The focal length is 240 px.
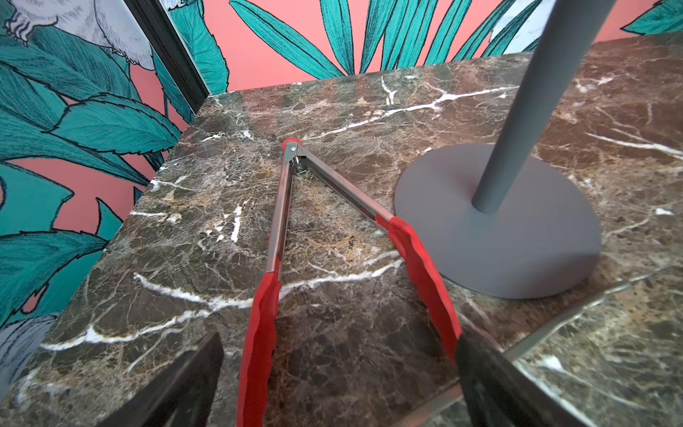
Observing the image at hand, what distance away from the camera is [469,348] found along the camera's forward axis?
0.087 metres

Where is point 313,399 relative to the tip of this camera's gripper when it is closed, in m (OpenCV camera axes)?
(-0.013, 0.052, 0.040)

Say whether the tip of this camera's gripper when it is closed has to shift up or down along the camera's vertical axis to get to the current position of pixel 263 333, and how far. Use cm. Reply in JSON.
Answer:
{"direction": "down", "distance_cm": 1.9}

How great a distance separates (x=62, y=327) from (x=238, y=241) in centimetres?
14.6

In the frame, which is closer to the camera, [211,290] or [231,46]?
[211,290]

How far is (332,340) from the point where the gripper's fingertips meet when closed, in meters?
0.064

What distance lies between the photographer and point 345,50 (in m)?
0.372

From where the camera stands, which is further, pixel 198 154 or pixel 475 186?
pixel 198 154

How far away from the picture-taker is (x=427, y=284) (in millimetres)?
141

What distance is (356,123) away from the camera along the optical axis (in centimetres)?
28.6

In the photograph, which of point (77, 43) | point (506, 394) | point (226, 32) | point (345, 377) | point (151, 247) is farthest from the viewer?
point (226, 32)

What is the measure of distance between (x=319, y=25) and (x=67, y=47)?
0.291 m

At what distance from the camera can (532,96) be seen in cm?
11.9

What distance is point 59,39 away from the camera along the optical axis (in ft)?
0.802

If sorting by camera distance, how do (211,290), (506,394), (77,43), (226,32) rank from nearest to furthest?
(506,394), (211,290), (77,43), (226,32)

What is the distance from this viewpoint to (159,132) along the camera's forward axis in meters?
0.360

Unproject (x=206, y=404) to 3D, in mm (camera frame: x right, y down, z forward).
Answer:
(-46, 66, 85)

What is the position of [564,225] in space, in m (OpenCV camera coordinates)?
(0.161, 0.012, 0.168)

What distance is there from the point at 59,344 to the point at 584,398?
1.112 ft

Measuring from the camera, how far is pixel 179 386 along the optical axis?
71 mm

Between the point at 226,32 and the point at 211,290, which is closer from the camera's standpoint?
the point at 211,290

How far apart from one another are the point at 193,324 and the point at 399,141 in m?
0.239

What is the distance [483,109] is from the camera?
0.265 metres

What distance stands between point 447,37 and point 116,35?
44.8 cm

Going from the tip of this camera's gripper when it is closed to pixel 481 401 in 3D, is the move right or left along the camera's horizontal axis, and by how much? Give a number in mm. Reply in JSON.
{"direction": "right", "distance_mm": 50}

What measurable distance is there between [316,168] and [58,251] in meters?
0.265

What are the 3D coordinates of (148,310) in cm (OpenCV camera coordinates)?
(-14.5, 7.6, 18.6)
